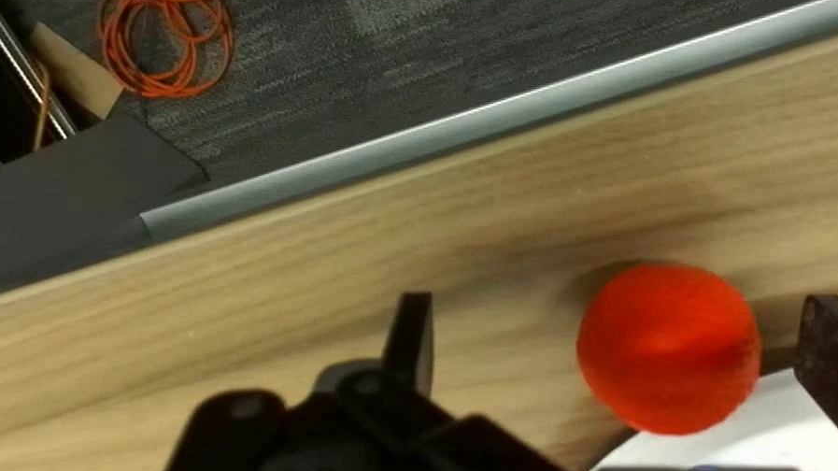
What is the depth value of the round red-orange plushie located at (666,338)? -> The depth is 16 cm.
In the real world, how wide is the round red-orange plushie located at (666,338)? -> 4 cm wide.
